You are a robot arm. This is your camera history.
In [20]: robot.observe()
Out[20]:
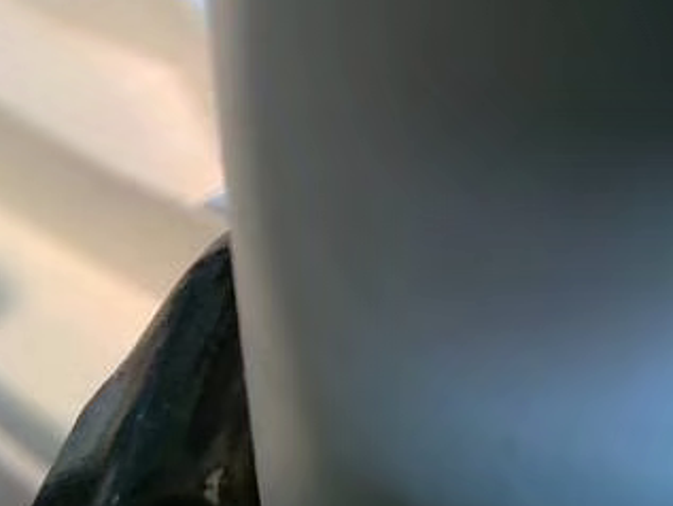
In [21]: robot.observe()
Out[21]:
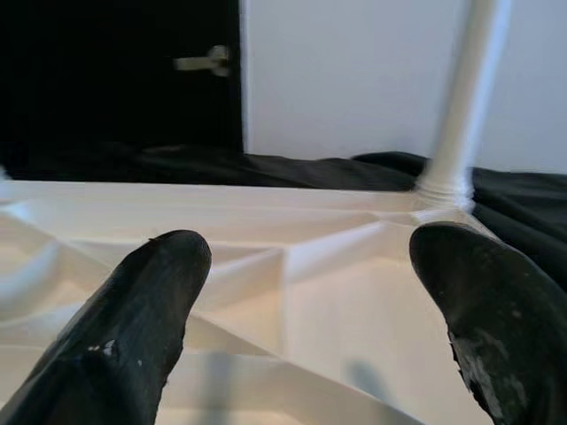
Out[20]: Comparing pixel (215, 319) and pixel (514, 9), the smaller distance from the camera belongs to pixel (514, 9).
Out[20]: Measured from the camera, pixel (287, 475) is 6.2cm away.
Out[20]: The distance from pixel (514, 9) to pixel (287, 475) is 3.5cm.
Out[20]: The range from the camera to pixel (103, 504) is 6.0cm.
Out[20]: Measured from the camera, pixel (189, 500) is 6.1cm away.
